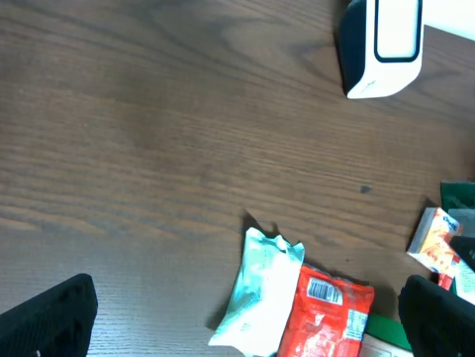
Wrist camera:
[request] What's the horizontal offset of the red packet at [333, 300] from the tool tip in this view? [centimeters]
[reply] Right 10.1 cm.
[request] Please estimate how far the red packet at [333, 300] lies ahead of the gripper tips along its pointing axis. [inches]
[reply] 7.7 in.
